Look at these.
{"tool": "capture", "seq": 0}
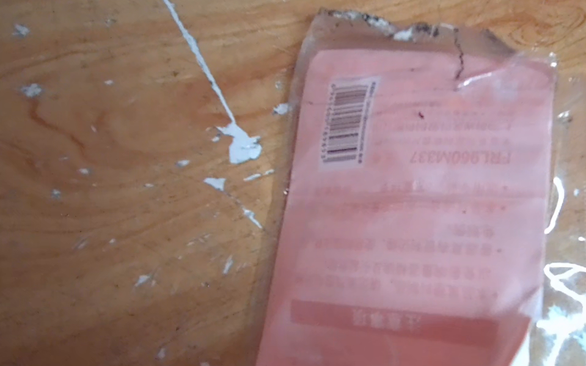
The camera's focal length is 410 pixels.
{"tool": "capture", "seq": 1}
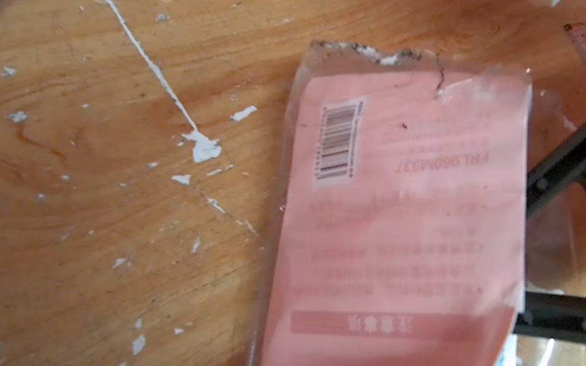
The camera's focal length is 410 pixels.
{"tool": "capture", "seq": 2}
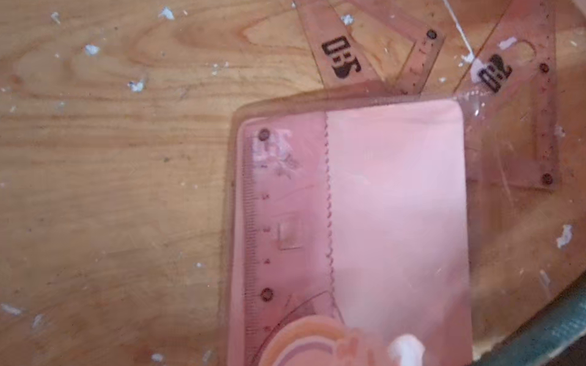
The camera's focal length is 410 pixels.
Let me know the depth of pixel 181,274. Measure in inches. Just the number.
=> 5.8
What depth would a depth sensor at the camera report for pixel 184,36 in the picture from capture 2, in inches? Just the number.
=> 6.7
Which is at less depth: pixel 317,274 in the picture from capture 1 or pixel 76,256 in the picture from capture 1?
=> pixel 317,274 in the picture from capture 1
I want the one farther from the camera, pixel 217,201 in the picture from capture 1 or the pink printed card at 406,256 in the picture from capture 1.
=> pixel 217,201 in the picture from capture 1
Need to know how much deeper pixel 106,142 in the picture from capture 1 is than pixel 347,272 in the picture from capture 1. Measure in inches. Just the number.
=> 2.1
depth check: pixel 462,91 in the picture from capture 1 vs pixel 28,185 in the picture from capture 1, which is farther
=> pixel 28,185 in the picture from capture 1
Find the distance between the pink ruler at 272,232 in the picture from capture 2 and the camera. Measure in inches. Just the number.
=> 5.9
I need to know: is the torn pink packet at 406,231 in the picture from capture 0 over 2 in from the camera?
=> yes
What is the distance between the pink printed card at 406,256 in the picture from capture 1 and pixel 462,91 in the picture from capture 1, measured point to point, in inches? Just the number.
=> 2.0
